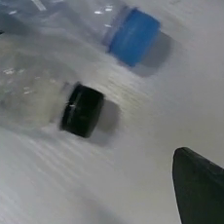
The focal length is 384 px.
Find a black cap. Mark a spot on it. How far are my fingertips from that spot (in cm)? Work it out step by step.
Where the fingertips would meet: pixel (60, 155), depth ~ 14.9 cm
Black cap: pixel (83, 110), depth ~ 22.1 cm
Ahead = object depth - fingertip depth = 22.1 - 14.9 = 7.2 cm
Right of the fingertips ~ 1.0 cm
Down from the fingertips ~ -1.7 cm
Total distance = sqrt(ahead**2 + right**2 + down**2) = sqrt(7.2**2 + 1.0**2 + (-1.7)**2) = 7.5 cm
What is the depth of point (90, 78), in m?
0.257
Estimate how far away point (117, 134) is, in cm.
24.8
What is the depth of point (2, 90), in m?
0.217
